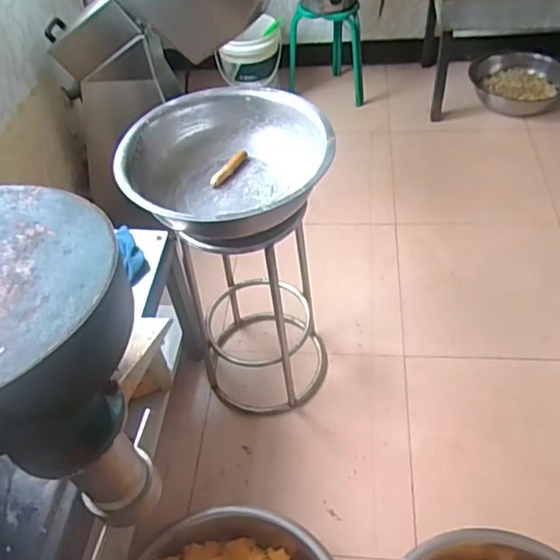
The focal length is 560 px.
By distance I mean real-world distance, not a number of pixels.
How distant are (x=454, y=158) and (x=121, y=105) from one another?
1.417 meters

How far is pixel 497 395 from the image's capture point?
1639mm

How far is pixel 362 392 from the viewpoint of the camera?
1.658 meters

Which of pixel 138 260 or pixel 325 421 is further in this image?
pixel 325 421

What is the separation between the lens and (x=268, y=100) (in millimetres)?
1267

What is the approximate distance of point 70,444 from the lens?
62.6 centimetres

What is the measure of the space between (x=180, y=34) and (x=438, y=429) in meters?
1.402

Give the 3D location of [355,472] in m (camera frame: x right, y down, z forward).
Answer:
(0.204, 0.520, 1.504)

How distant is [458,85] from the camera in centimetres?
270.1

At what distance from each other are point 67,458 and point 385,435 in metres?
1.107

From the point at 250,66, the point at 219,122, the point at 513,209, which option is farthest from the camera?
the point at 250,66

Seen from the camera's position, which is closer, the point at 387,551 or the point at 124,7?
the point at 387,551

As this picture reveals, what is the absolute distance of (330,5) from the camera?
94.57 inches

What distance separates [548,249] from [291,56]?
4.711 feet

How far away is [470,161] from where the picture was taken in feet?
7.881

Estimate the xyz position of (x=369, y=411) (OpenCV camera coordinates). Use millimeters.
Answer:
(260, 381, 1617)

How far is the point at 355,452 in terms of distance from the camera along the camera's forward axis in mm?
1542

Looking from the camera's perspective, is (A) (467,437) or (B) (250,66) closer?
(A) (467,437)

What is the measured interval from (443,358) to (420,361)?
0.240ft

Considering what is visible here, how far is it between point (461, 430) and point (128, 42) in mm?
1494

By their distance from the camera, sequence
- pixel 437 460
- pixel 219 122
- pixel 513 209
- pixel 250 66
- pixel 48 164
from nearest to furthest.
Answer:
1. pixel 219 122
2. pixel 437 460
3. pixel 48 164
4. pixel 513 209
5. pixel 250 66

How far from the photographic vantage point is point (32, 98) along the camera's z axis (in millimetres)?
1730

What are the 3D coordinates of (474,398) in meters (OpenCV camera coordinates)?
(0.573, 0.350, 1.638)
